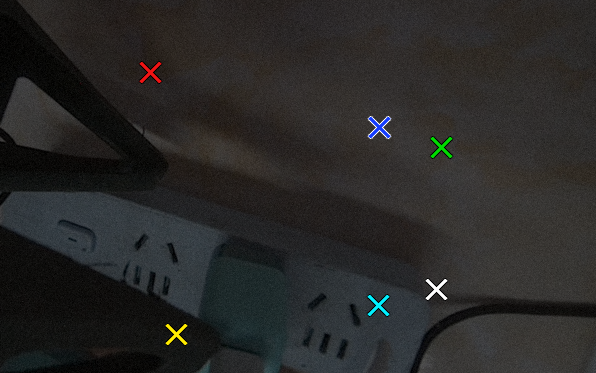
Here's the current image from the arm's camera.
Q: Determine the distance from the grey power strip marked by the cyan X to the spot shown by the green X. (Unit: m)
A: Around 0.059 metres, point to point.
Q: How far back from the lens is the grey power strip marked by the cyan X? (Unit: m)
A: That's 0.181 metres.
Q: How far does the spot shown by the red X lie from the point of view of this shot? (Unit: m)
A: Its depth is about 0.201 metres.
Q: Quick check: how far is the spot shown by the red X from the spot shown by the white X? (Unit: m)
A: Straight line: 0.142 metres.
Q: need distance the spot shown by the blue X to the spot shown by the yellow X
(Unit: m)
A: roughly 0.113 metres
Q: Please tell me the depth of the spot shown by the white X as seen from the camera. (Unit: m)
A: 0.206 metres from the camera.
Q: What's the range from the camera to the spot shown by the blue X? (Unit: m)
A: Its depth is about 0.196 metres.
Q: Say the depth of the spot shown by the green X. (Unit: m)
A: I'd say 0.195 metres.
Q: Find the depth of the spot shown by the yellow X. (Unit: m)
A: That's 0.118 metres.
